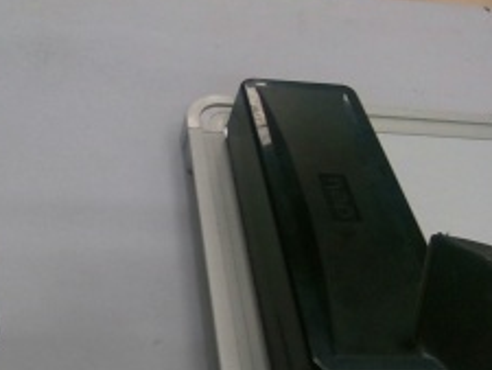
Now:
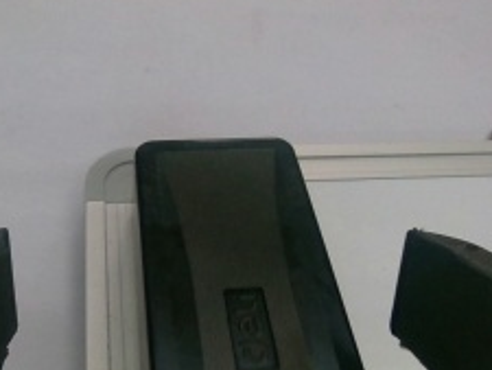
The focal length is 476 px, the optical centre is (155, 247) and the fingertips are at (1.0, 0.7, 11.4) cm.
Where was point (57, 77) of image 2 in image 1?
[146, 44]
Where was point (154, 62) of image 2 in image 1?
[222, 40]
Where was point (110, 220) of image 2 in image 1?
[208, 143]
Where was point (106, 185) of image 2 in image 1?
[201, 119]
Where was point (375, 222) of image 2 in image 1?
[409, 167]
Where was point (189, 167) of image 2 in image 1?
[281, 99]
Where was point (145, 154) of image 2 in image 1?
[247, 87]
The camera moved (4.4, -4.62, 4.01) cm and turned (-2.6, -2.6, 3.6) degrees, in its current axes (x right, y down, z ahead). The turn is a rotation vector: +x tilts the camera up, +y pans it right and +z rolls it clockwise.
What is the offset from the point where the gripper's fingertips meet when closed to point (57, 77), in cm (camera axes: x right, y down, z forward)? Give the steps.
In image 1: (146, 44)
Lens distortion: small
Without the rotation = (146, 44) rotated by (2.6, 2.6, -3.6) degrees = (154, 18)
Parallax in x = 154 - 57 = 97 px
Pixels from centre = 154 - 155 = -1 px
Depth = (focal length × move right - pixels from centre × move ahead) / parallax = (476 × 4.4 - (-1) × 4.01) / 97 = (2094.4 - (-4.01)) / 97 = 2098.41 / 97 = 21.6 cm
Right of the camera = (x - centre x) × depth / focal length = (57 - 155) × 21.6 / 476 = -4.4 cm
Down from the camera = (y - centre y) × depth / focal length = (77 - 247) × 21.6 / 476 = -7.7 cm
From the fingertips = (right, down, depth) - fingertips = (-4.4, -7.7, 21.6) - (1.0, 0.7, 11.4) = (-5.4, -8.4, 10.2) cm
Between the fingers? no
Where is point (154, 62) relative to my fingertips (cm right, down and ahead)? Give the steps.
In image 1: (222, 40)
Lens distortion: small
Without the rotation = (222, 40) rotated by (2.6, 2.6, -3.6) degrees = (232, 8)
Parallax in x = 232 - 154 = 78 px
Pixels from centre = 232 - 155 = 77 px
Depth = (focal length × move right - pixels from centre × move ahead) / parallax = (476 × 4.4 - 77 × 4.01) / 78 = (2094.4 - 308.77) / 78 = 1785.63 / 78 = 22.9 cm
Right of the camera = (x - centre x) × depth / focal length = (154 - 155) × 22.9 / 476 = 0.0 cm
Down from the camera = (y - centre y) × depth / focal length = (62 - 247) × 22.9 / 476 = -8.9 cm
From the fingertips = (right, down, depth) - fingertips = (0.0, -8.9, 22.9) - (1.0, 0.7, 11.4) = (-1.0, -9.6, 11.5) cm
Between the fingers? no
